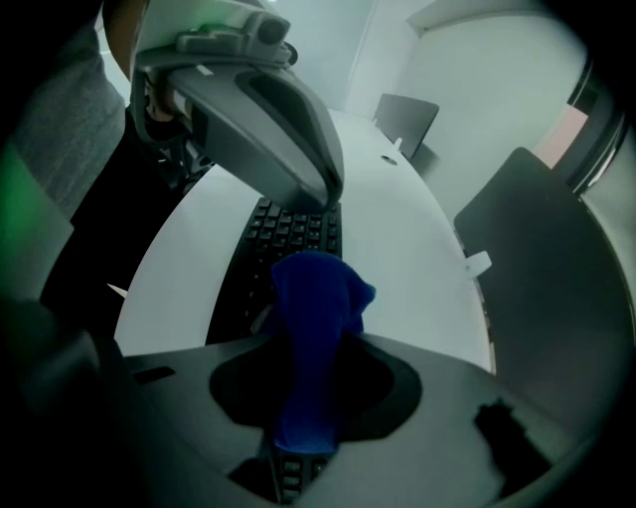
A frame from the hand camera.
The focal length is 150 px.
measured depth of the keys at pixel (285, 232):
7.3 inches
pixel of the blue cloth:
(313, 308)
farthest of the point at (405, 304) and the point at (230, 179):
the point at (230, 179)
